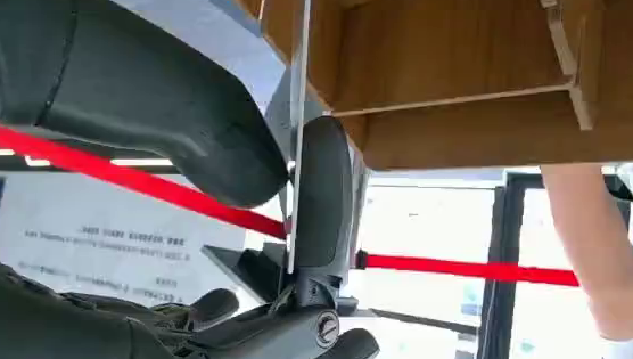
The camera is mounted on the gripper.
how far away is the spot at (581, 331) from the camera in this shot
2942 mm.

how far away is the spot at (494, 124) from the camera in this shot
219 mm.

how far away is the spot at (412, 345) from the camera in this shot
3385 mm.

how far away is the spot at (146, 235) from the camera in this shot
3569 mm.

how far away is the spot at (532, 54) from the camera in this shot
193 mm.

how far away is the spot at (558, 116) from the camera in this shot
208 mm.

